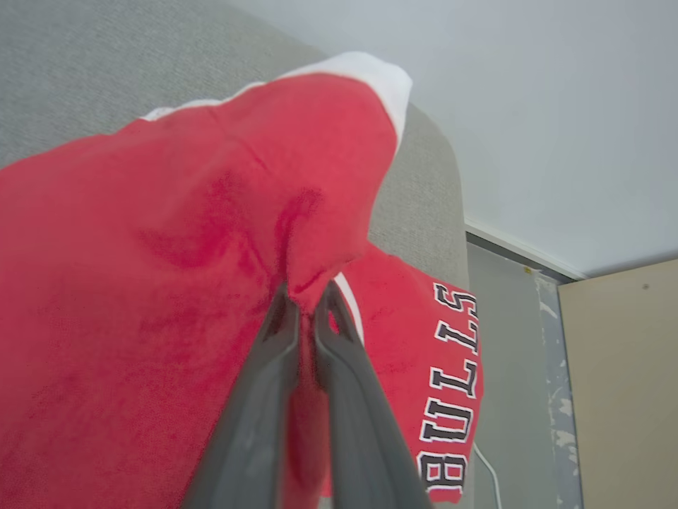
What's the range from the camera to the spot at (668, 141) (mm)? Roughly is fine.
About 528 millimetres.
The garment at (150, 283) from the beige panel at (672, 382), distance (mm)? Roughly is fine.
About 1009 millimetres.
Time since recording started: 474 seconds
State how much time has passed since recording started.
474 seconds have passed since recording started.
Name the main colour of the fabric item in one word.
Red
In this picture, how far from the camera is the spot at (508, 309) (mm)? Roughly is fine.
About 816 millimetres.
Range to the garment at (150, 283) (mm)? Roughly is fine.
About 132 millimetres.
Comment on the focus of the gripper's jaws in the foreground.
The jaws are blurry and out of focus.
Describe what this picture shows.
A gripper's dark jaws are at a red piece of clothing with white trim and the word BULLS on it, lying on a grey surface.
